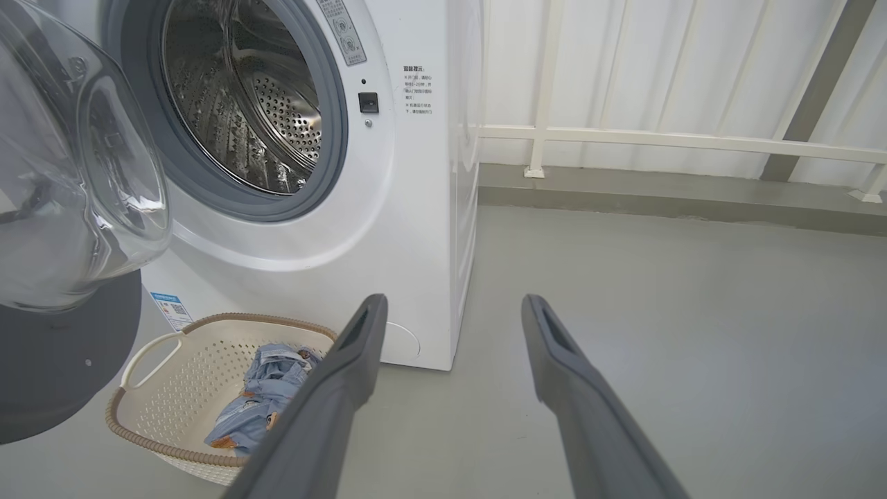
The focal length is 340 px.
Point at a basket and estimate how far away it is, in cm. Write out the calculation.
Location: (164, 409)
Edges: (156, 454), (259, 315)
Apparent size = √((259 − 156)² + (454 − 315)²) = 173 px
Physical size ≈ 22.1 cm
Distance = focal length × physical size ÷ apparent size = 340 × 22.1 ÷ 173 = 43.4 cm
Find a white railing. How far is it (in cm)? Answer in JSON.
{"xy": [540, 132], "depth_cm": 105.2}
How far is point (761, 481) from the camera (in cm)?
41.3
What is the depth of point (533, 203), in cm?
108.3
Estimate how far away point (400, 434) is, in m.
0.496
